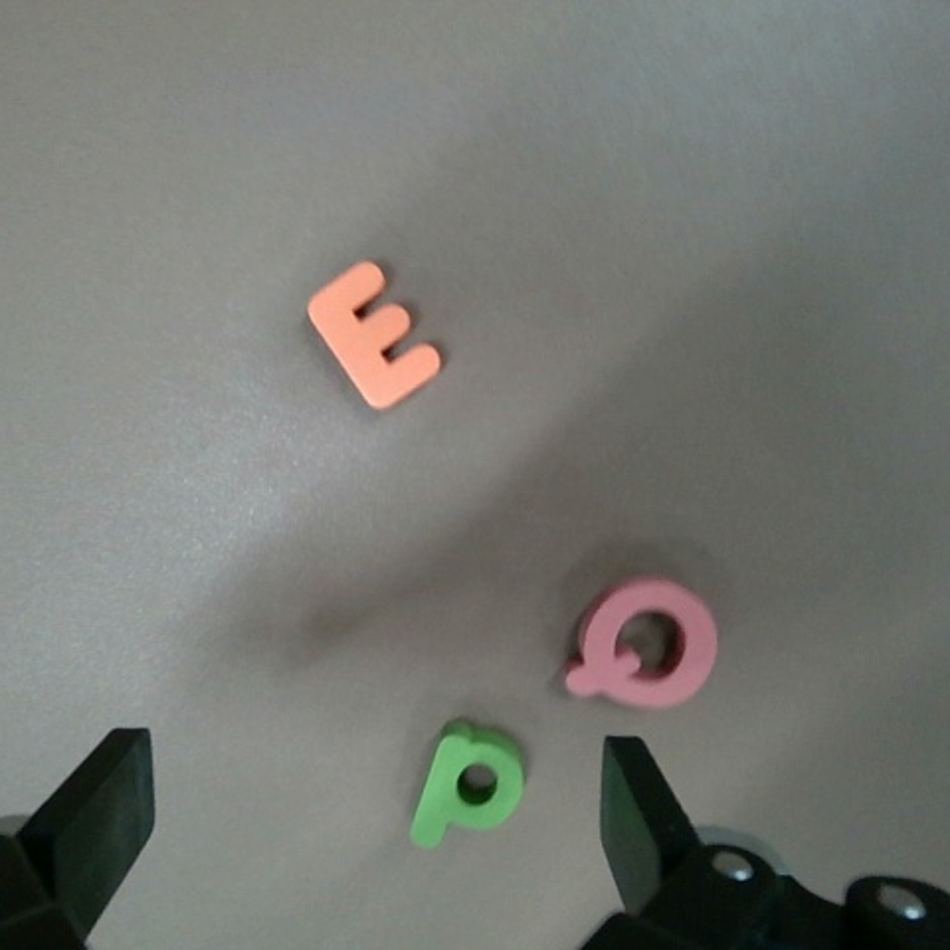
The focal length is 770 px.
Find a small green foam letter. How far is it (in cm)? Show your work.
Location: (452, 800)
Edge pixels: (428, 779), (514, 807)
Size in the image = √((514 - 428)² + (807 - 779)²) = 90 px
Real size ≈ 2.4 cm
Distance from the camera = focal length × real size / size in the image = 770 × 2.4 / 90 = 20.5 cm
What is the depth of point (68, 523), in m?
0.196
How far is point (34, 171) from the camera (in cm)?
18.5
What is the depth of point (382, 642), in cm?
19.8
